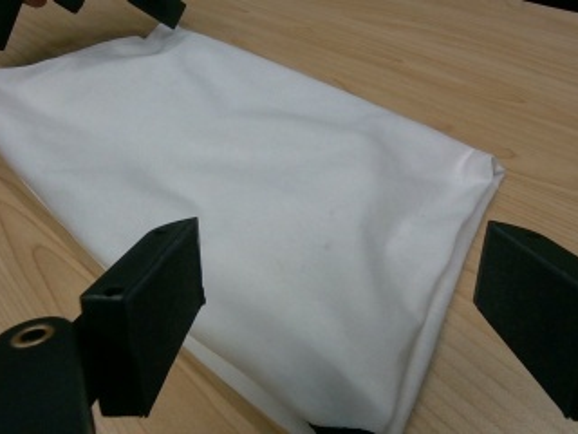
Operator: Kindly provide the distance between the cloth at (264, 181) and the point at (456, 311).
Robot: About 11.1 cm
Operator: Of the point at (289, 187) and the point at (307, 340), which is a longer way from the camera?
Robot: The point at (289, 187)
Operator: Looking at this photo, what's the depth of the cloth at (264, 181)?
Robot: About 20.7 cm
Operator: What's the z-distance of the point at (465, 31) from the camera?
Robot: About 35.0 cm
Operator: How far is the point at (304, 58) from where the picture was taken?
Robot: About 32.5 cm
